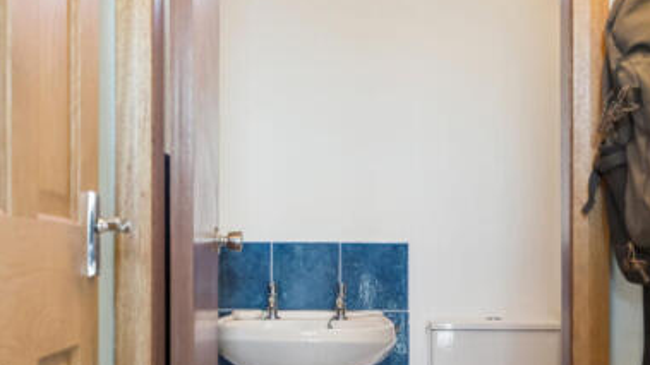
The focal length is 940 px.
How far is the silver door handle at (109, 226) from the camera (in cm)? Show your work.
Edges: (93, 190), (95, 278)
Physical size: about 13.0 cm
Apparent size = sqrt((95 - 93)^2 + (278 - 190)^2) = 88 px
Depth = focal length * physical size / apparent size = 940 * 13.0 / 88 = 138.9 cm
